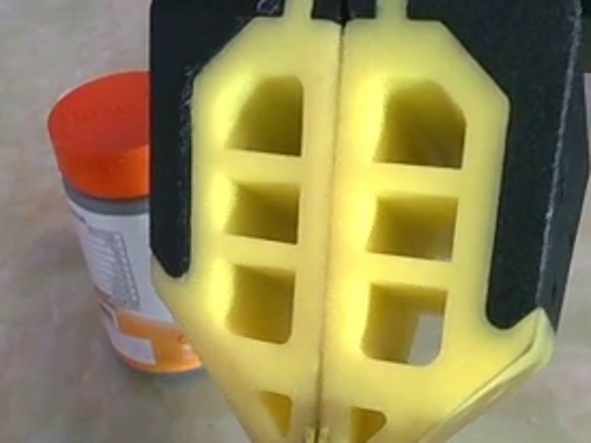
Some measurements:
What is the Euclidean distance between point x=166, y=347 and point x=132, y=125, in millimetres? My estimate is 88 mm.
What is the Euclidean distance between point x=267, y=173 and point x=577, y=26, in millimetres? My estimate is 39 mm.
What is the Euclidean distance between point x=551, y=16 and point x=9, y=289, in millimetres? My estimate is 335 mm.
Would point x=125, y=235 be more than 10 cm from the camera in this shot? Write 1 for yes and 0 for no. 1
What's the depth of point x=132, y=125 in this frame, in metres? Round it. Looks like 0.28 m.
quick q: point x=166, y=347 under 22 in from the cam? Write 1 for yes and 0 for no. 1
